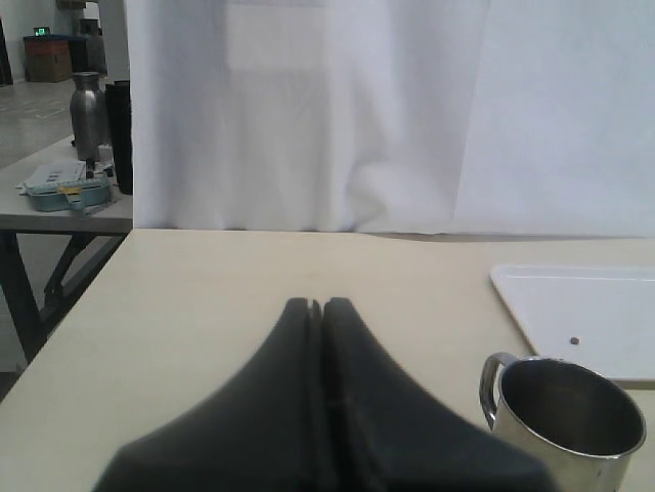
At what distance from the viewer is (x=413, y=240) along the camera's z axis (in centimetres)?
71.2

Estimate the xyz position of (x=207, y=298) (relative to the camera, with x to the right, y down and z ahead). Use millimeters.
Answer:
(-133, 85, 567)

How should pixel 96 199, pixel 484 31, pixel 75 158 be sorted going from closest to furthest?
1. pixel 484 31
2. pixel 96 199
3. pixel 75 158

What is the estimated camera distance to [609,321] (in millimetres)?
545

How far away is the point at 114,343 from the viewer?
0.49 metres

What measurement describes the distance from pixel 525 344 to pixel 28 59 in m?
5.97

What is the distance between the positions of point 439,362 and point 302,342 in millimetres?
413

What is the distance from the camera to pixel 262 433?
62mm

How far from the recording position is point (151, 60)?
62.8 centimetres

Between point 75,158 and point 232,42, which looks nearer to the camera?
point 232,42

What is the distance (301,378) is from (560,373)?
0.968 feet

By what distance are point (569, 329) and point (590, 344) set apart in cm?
2.7

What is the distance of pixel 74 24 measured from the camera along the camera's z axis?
16.563 ft

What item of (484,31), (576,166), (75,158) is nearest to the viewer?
(484,31)

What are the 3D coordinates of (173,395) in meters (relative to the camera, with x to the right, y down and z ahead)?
(-0.129, 0.146, 0.431)

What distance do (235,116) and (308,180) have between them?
0.420 feet

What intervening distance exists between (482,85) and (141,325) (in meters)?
0.49

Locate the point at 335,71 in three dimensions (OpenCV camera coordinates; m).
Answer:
(0.012, -0.187, 0.623)

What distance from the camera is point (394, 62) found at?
62.3cm

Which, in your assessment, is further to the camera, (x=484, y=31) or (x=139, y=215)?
(x=139, y=215)

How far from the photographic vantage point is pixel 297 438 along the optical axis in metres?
0.06

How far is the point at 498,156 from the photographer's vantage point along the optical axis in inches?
26.45

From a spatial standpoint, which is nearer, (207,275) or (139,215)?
(207,275)
